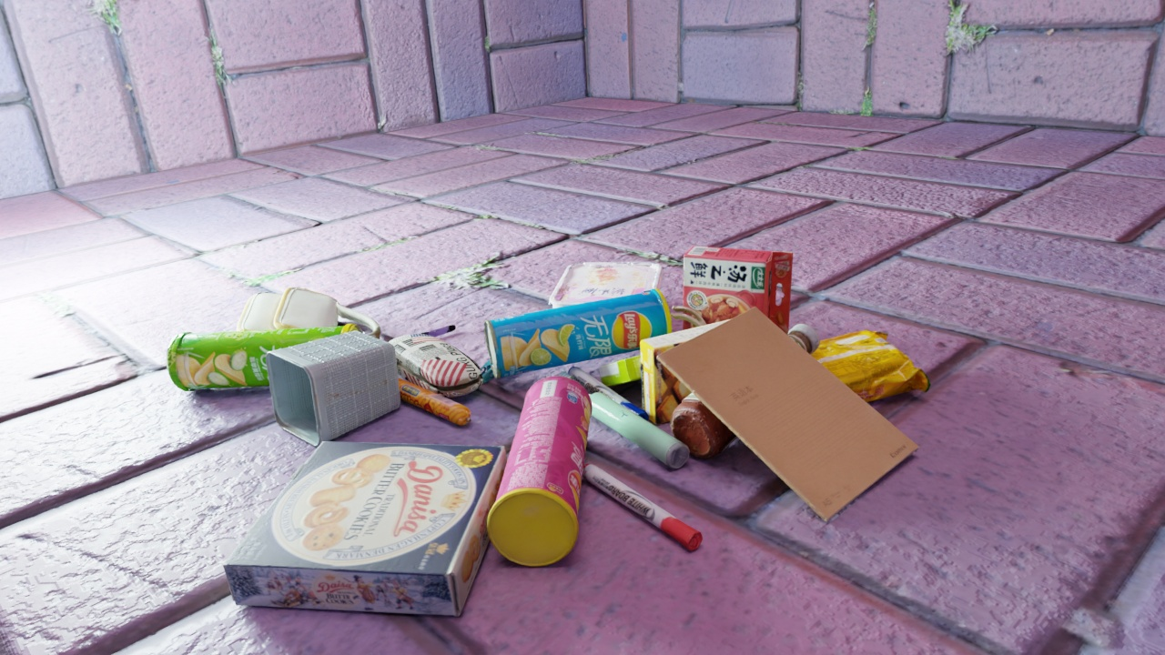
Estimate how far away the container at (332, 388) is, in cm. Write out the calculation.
Edge pixels: (272, 403), (397, 372)
Actual span ≈ 13.9 cm
Span in pixels = √((397 − 272)² + (403 − 372)²) = 129 px
Focal length ≈ 840 px
Distance = focal length × actual span ÷ span in pixels = 840 × 13.9 ÷ 129 = 90.5 cm
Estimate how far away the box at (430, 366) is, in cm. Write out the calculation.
Edge pixels: (389, 341), (482, 382)
Actual span ≈ 12.0 cm
Span in pixels = √((482 − 389)² + (382 − 341)²) = 102 px
Distance = focal length × actual span ÷ span in pixels = 840 × 12.0 ÷ 102 = 98.8 cm
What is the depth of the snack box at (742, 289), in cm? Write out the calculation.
Edge pixels: (683, 289), (791, 289)
Actual span ≈ 13.4 cm
Span in pixels = 791 − 683 = 108 px
Distance = focal length × actual span ÷ span in pixels = 840 × 13.4 ÷ 108 = 104.2 cm
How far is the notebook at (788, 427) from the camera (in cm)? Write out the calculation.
Edge pixels: (712, 328), (874, 484)
Actual span ≈ 21.0 cm
Span in pixels = √((874 − 712)² + (484 − 328)²) = 225 px
Distance = focal length × actual span ÷ span in pixels = 840 × 21.0 ÷ 225 = 78.4 cm
